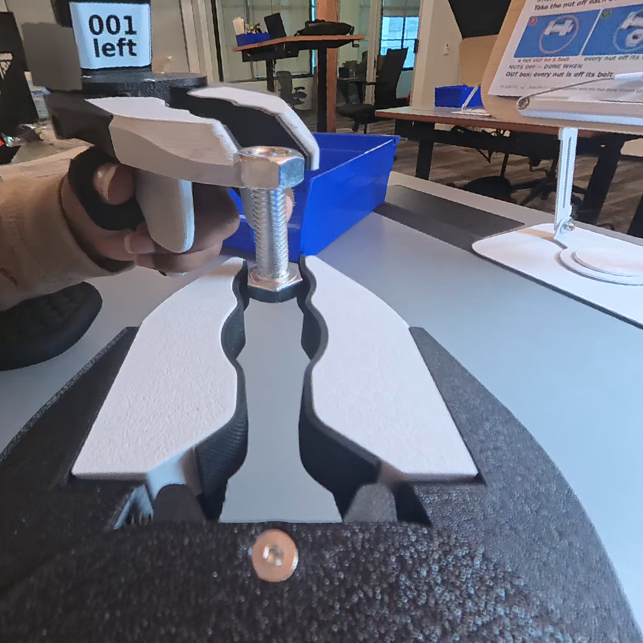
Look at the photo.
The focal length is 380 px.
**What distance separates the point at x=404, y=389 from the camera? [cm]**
8.3 centimetres

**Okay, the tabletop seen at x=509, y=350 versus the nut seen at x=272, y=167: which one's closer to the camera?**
The nut

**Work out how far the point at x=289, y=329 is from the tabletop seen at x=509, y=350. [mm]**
175 millimetres

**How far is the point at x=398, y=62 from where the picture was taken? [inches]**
148.2 inches

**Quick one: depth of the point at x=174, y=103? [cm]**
17.0 centimetres

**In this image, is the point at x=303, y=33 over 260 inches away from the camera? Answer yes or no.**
No

